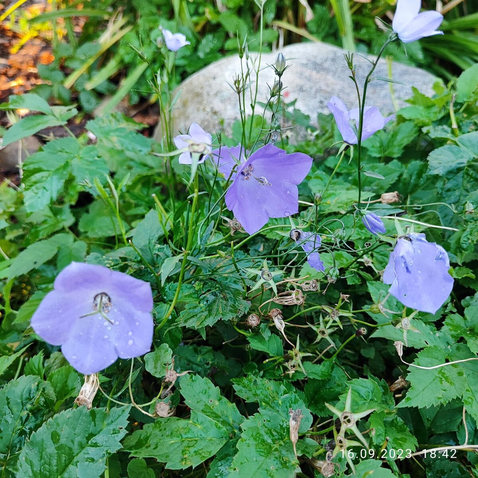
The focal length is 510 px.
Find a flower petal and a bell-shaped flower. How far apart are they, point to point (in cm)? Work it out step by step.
Flower petal: pixel (90, 345), depth ≈ 18.0 cm
Bell-shaped flower: pixel (96, 317), depth ≈ 18.4 cm
Gap across the image ≈ 1.0 cm
Depth gap = 18.4 - 18.0 = 0.4 cm
Total distance = sqrt(gap across the image^2 + depth gap^2) = sqrt(1.0^2 + 0.4^2) = 1.1 cm
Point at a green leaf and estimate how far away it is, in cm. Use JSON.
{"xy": [191, 431], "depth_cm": 20.2}
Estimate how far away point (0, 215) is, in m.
0.301
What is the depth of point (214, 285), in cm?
22.8
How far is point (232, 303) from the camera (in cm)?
21.9
